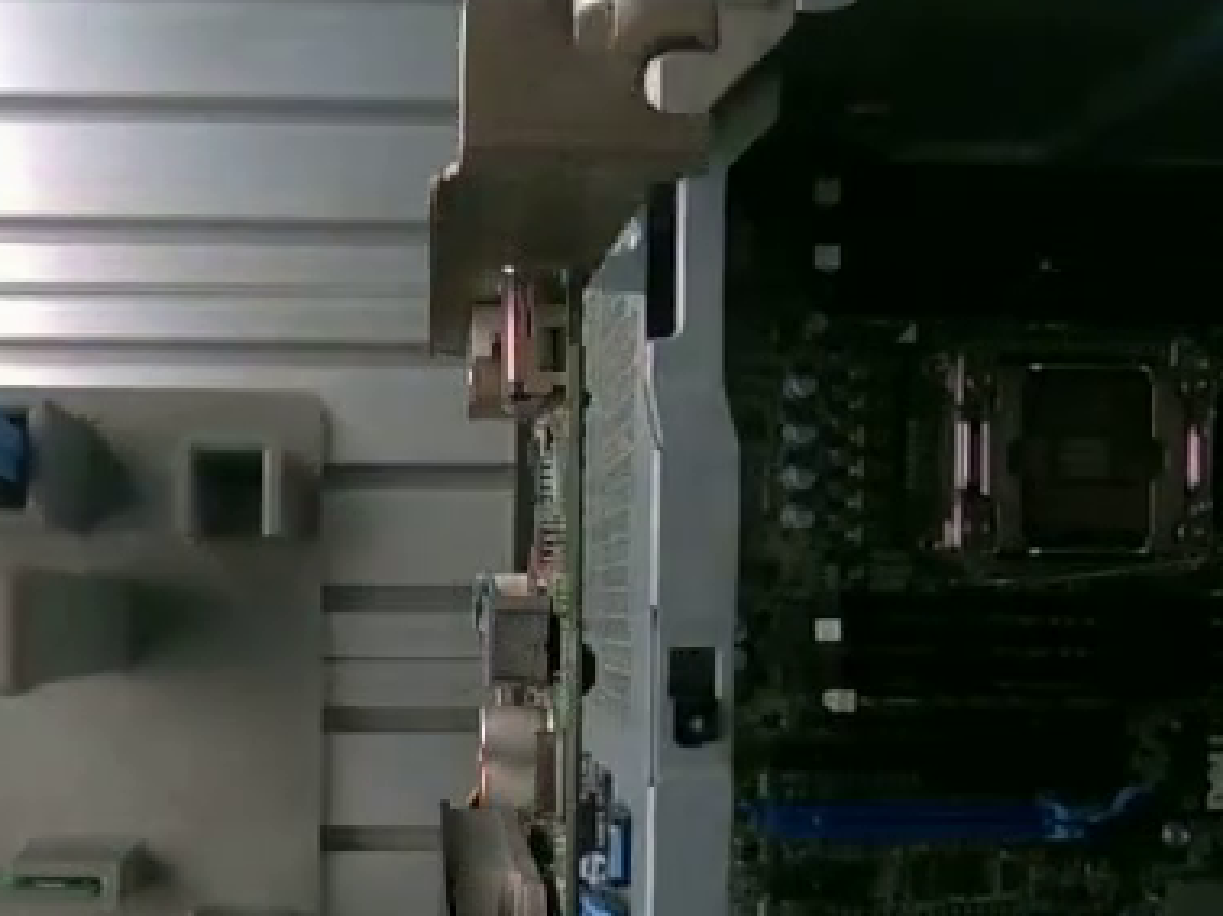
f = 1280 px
Q: what is distance of the motherboard at [1114, 606] to the camera
a) 74.2 cm
b) 40.4 cm
c) 22.0 cm
d) 136.3 cm
A: b
Q: Determine whether the CPU socket at [1079, 438] is narrower than 10 cm.
a) Yes
b) No
A: a
Q: Give me the depth of the CPU socket at [1079, 438].
a) 21.2 cm
b) 40.3 cm
A: b
Q: how far is the motherboard at [1114, 606] from the CPU socket at [1079, 438] in real life
a) 1.6 cm
b) 3.6 cm
c) 2.4 cm
d) 5.5 cm
A: d
